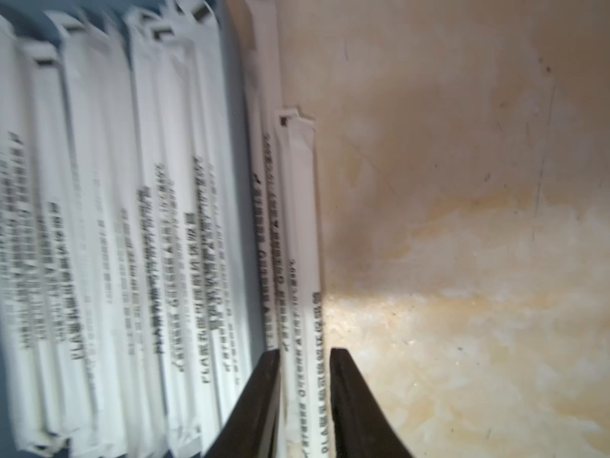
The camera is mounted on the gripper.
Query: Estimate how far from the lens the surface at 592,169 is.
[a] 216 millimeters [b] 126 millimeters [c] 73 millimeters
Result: b
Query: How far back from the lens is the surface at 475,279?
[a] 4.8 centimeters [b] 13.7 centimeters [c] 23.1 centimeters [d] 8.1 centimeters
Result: b
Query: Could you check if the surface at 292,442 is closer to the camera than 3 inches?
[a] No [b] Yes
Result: a
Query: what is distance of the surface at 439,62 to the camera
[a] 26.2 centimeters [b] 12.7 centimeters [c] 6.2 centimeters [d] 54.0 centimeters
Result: b
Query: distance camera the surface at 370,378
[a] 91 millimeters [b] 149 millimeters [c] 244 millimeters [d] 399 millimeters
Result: b
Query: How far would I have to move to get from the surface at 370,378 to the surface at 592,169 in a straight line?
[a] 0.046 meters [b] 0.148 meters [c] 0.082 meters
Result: b
